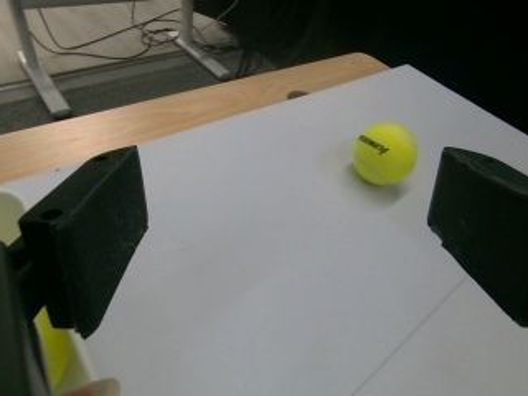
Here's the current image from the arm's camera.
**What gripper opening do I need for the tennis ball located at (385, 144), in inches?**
2.4

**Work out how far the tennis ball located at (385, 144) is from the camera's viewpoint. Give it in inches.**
14.0

